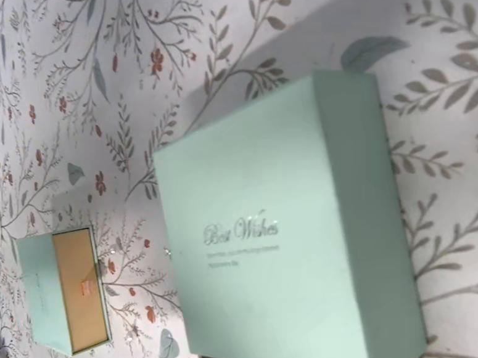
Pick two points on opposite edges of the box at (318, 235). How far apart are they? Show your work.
True size ≈ 9.7 cm
Opposite edges: (172, 265), (401, 219)
Apparent size = √((401 − 172)² + (265 − 219)²) = 234 px
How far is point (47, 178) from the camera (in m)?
0.405
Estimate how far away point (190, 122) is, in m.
0.228
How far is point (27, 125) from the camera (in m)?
0.429
